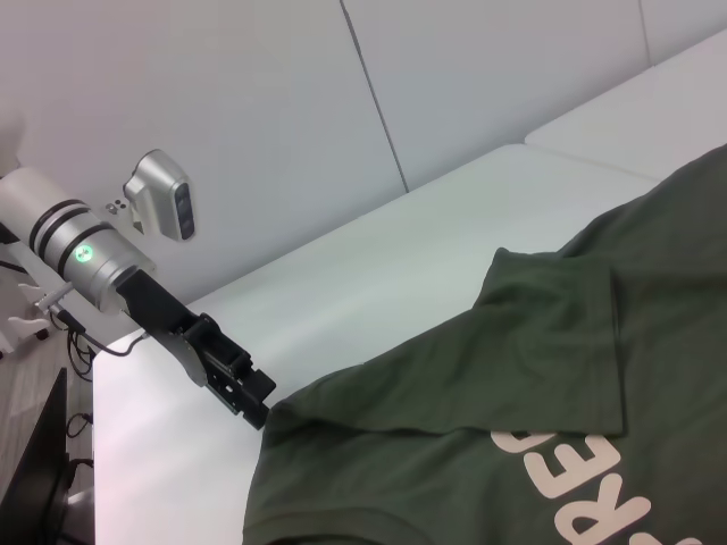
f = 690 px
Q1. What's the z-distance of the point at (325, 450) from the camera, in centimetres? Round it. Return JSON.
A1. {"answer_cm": 51}

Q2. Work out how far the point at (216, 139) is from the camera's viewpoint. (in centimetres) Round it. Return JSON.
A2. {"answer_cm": 84}

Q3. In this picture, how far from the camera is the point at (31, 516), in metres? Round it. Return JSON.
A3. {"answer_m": 0.78}

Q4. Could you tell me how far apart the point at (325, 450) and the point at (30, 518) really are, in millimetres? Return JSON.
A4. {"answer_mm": 459}

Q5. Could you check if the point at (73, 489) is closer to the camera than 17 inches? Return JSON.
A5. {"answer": false}

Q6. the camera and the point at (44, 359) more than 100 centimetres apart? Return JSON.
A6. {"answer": true}

